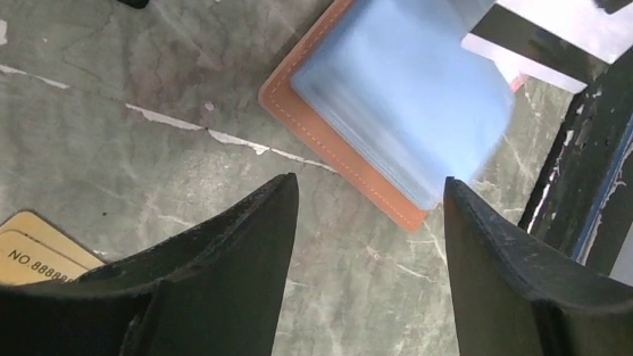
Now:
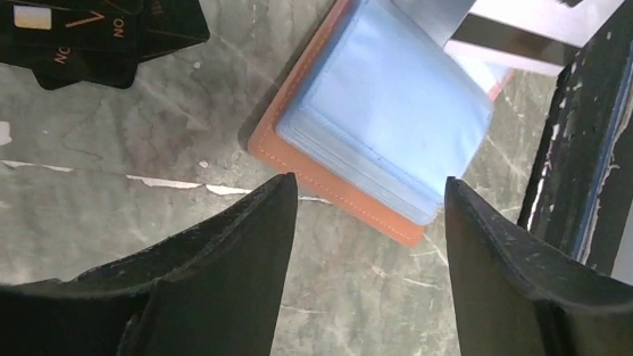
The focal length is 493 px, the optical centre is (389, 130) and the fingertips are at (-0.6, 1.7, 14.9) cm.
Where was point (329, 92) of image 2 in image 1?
[352, 53]
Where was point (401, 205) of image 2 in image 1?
[408, 184]
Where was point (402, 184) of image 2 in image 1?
[413, 161]
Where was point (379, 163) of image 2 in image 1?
[393, 135]
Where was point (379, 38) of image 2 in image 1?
[411, 5]
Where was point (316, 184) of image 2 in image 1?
[323, 147]
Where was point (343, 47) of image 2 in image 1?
[373, 8]
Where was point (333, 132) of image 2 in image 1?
[350, 96]
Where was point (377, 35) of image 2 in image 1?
[410, 3]
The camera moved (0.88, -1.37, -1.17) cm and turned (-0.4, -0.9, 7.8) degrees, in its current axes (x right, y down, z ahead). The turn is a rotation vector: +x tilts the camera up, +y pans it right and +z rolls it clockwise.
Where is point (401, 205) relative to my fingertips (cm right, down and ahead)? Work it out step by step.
In image 1: (408, 184)
Lens distortion: small
With the camera's turn undone = (408, 184) rotated by (0.4, 0.9, -7.8) degrees = (423, 177)
Parallax in y = 177 - 205 = -28 px
Pixels from centre = 177 - 130 = 47 px
Depth = (focal length * move down - pixels from centre * move ahead) / parallax = (493 * (-1.37) - 47 * (-1.17)) / (-28) = (-675.41 - (-54.99)) / (-28) = -620.42 / (-28) = 22.2 cm
Right of the camera = (x - centre x) * depth / focal length = (401 - 389) * 22.2 / 493 = 0.5 cm
Down from the camera = (y - centre y) * depth / focal length = (205 - 130) * 22.2 / 493 = 3.4 cm
Offset = (right, down, depth) - fingertips = (0.5, 3.4, 22.2) - (-0.6, 1.7, 14.9) = (1.1, 1.7, 7.3) cm
Is that point where the fingertips would close? no
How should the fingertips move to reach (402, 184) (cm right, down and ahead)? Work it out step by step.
In image 1: (413, 161)
Lens distortion: small
With the camera's turn undone = (413, 161) rotated by (0.4, 0.9, -7.8) degrees = (424, 154)
Parallax in y = 154 - 184 = -30 px
Pixels from centre = 154 - 130 = 24 px
Depth = (focal length * move down - pixels from centre * move ahead) / parallax = (493 * (-1.37) - 24 * (-1.17)) / (-30) = (-675.41 - (-28.08)) / (-30) = -647.33 / (-30) = 21.6 cm
Right of the camera = (x - centre x) * depth / focal length = (402 - 389) * 21.6 / 493 = 0.6 cm
Down from the camera = (y - centre y) * depth / focal length = (184 - 130) * 21.6 / 493 = 2.4 cm
Offset = (right, down, depth) - fingertips = (0.6, 2.4, 21.6) - (-0.6, 1.7, 14.9) = (1.2, 0.7, 6.7) cm
Is that point where the fingertips would close? no
